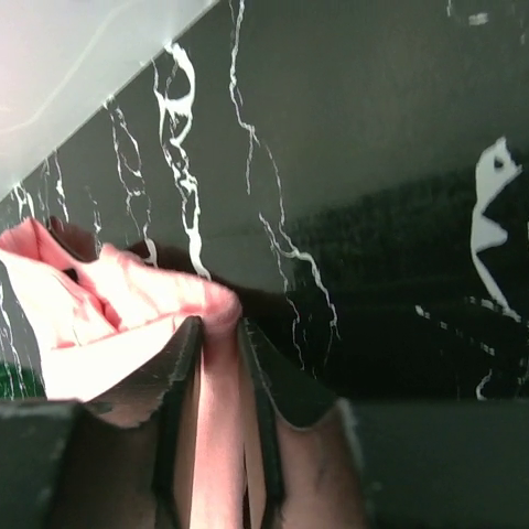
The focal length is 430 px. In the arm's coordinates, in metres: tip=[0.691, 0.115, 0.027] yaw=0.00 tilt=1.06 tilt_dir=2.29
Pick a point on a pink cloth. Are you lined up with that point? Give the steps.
Pink cloth: at (103, 325)
Where the gripper would land, going straight down: (223, 324)
Offset right in the image ≈ -0.102 m
Offset up in the image ≈ -0.023 m
Image right, in the arm's axes = (cos(yaw), sin(yaw)) = (cos(0.00), sin(0.00)) = (1.000, 0.000)
Image up, in the arm's axes = (-sin(yaw), cos(yaw)) = (0.000, 1.000)
Move = offset right × image right + offset up × image up = -0.102 × (1.000, 0.000) + (-0.023) × (0.000, 1.000) = (-0.102, -0.023) m
New position = tip + move = (0.691, 0.115) + (-0.102, -0.023) = (0.589, 0.092) m
Length of the move = √((-0.102)² + (-0.023)²) = 0.105 m
Lined up (within 0.02 m)? 0.105 ≥ 0.02, so no
